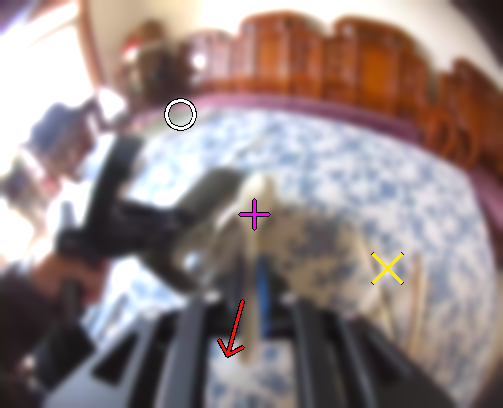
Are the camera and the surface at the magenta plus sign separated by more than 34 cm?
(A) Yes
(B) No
B
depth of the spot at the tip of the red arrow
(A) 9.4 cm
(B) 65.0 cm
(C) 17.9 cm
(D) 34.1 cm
C
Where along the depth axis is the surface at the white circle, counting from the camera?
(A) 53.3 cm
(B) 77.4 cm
B
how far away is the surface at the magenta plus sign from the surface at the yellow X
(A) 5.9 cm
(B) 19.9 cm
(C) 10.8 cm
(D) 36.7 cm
B
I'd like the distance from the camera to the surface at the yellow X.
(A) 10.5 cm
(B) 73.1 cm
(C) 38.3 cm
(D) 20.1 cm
D
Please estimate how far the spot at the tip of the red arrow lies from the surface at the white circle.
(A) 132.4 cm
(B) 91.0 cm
B
